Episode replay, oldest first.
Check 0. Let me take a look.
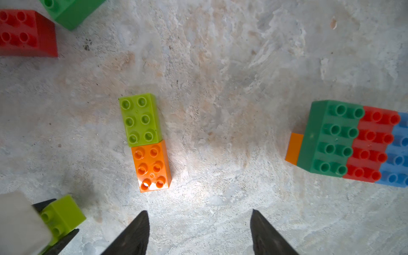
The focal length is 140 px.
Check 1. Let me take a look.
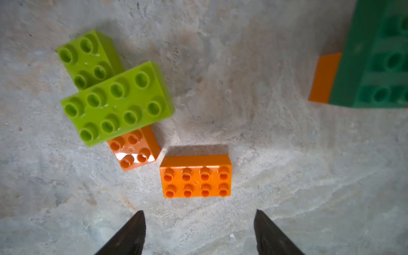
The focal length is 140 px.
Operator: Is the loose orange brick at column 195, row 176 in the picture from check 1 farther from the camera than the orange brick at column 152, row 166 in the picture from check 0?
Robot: no
